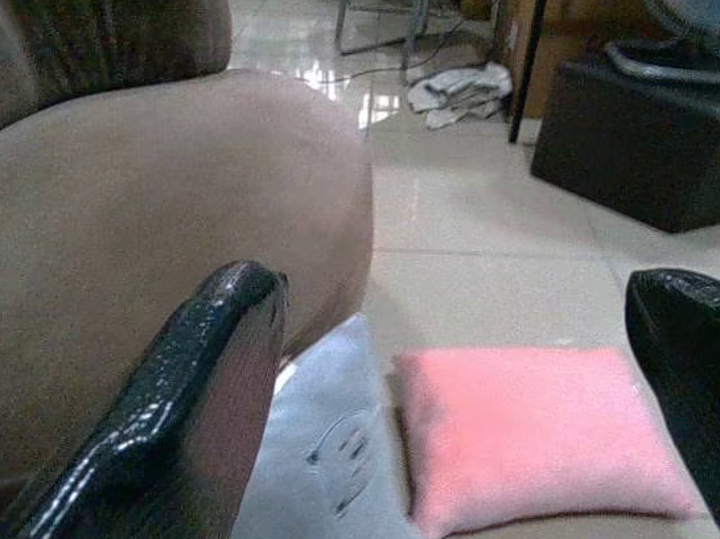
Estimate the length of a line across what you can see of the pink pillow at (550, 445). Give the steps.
Real size ≈ 20.6 cm
Opposite edges: (541, 349), (557, 512)
Size in the image = √((557 - 541)² + (512 - 349)²) = 164 px
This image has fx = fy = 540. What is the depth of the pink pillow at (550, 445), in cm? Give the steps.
Depth = focal length · real size / size in the image = 540 · 20.6 / 164 = 67.8 cm
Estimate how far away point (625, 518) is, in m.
0.688
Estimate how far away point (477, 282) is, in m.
1.007
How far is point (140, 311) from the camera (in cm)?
46.0
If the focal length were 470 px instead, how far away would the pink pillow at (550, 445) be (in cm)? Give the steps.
Depth = focal length · real size / size in the image = 470 · 20.6 / 164 = 59.0 cm
